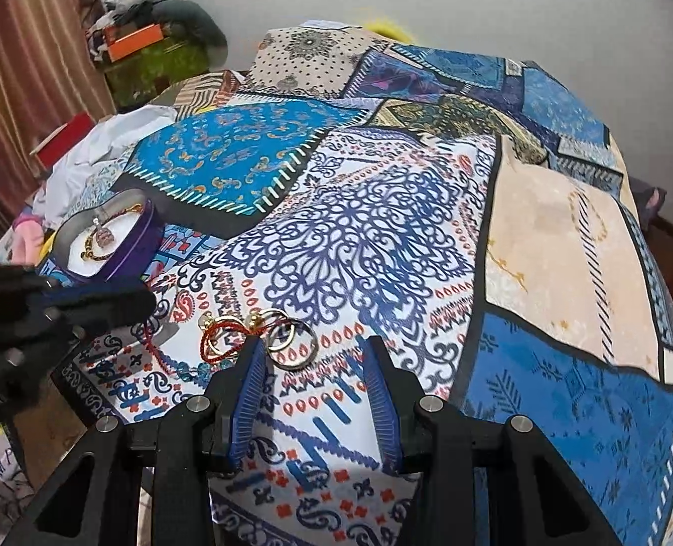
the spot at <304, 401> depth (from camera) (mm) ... 113
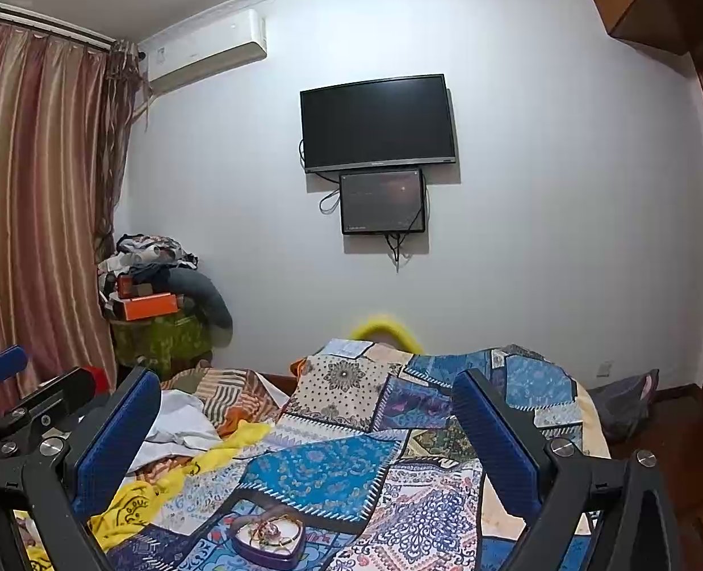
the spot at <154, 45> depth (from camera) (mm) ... 1781
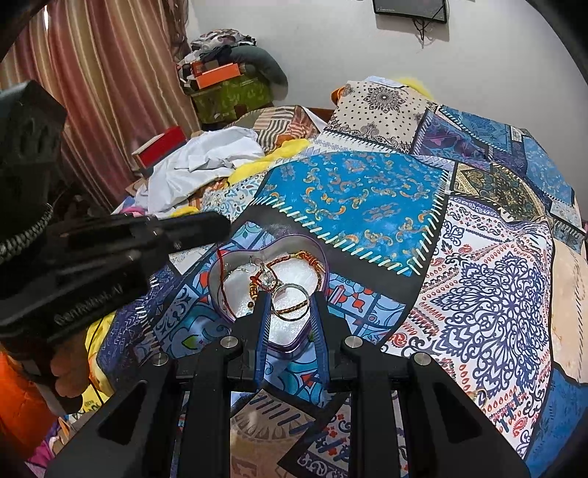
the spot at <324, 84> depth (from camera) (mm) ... 1258
